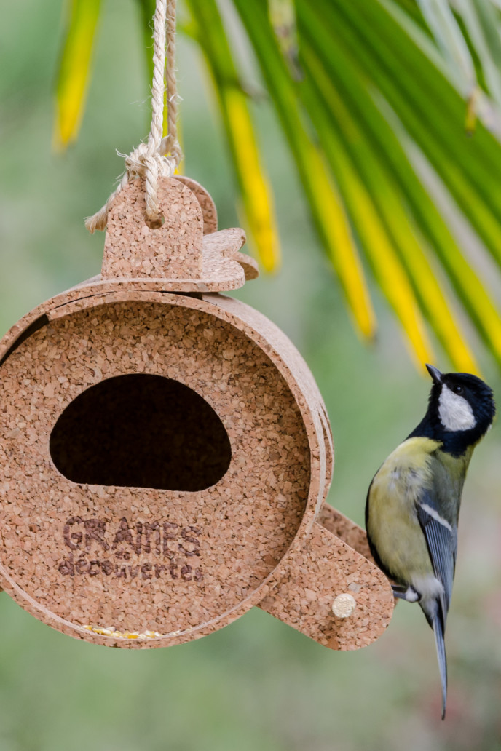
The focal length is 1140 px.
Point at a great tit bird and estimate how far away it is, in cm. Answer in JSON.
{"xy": [428, 497], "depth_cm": 41.3}
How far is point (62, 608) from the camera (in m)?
0.363
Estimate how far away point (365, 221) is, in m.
0.500
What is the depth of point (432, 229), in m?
0.484
